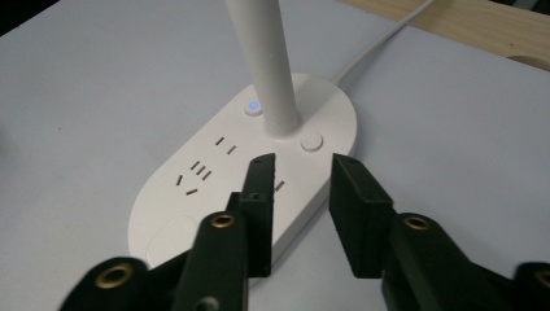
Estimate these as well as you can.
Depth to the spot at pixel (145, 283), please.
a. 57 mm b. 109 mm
a
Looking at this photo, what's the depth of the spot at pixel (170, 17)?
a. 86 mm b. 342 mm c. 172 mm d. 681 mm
b
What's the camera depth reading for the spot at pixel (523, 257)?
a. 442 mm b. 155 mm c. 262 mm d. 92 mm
b
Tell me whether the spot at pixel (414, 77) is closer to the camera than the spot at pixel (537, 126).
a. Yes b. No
b
